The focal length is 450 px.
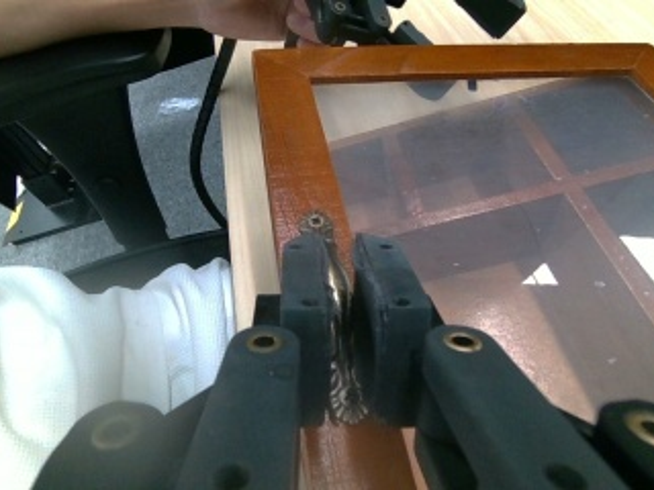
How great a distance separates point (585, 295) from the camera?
15.0cm

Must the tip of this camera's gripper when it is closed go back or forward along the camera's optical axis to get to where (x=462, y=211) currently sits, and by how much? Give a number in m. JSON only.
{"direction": "forward", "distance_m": 0.059}

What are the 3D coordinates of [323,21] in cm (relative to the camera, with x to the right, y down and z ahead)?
(-0.2, -11.0, 21.7)

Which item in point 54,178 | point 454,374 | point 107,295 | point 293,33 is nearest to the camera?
point 454,374

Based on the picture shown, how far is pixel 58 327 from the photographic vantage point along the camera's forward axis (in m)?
0.290

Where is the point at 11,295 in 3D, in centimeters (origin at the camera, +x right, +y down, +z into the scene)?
(-23.2, 3.7, 31.0)

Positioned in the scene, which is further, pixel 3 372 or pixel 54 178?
pixel 54 178

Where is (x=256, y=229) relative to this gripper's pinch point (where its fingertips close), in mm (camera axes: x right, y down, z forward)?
(-48, -16, 176)

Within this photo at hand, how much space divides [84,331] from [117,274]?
0.183m

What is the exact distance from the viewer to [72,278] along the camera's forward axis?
18.53 inches

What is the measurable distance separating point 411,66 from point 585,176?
0.292ft

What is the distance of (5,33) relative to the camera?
324 millimetres

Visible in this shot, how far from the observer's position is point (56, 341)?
0.281 m

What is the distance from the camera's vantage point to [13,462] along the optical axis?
0.746 feet

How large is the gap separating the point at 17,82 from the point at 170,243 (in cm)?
20.5

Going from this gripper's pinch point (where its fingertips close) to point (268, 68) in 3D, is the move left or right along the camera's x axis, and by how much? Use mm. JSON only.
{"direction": "left", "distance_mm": 28}

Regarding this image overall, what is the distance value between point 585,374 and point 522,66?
0.498 ft

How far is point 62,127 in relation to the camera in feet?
1.234

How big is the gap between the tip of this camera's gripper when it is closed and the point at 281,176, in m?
0.060

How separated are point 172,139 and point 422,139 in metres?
1.446

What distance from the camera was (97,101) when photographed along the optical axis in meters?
0.368

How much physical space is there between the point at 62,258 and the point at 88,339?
45.14 inches

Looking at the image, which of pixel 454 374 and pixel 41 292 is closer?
pixel 454 374

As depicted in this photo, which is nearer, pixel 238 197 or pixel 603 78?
pixel 603 78

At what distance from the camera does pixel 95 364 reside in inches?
10.95

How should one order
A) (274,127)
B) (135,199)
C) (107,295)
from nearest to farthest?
1. (274,127)
2. (107,295)
3. (135,199)

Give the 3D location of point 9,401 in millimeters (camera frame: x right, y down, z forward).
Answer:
(-188, 93, 250)
